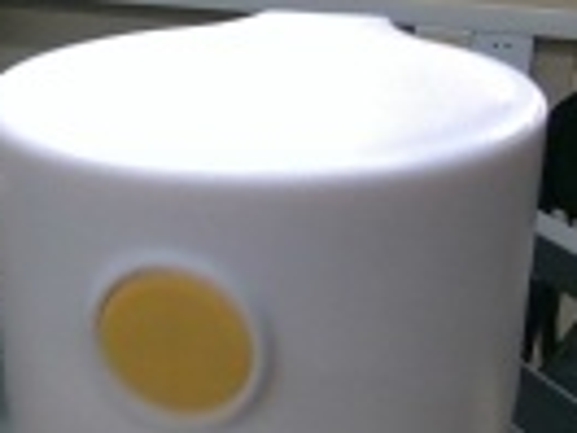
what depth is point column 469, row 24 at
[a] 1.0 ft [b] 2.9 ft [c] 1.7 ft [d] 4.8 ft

[d] 4.8 ft

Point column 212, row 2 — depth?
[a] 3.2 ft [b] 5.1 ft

[b] 5.1 ft

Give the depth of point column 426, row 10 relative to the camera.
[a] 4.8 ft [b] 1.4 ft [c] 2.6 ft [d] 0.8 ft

[a] 4.8 ft

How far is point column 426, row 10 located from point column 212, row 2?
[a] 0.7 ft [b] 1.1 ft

[b] 1.1 ft

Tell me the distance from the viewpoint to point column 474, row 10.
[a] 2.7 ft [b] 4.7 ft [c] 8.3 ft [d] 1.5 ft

[b] 4.7 ft

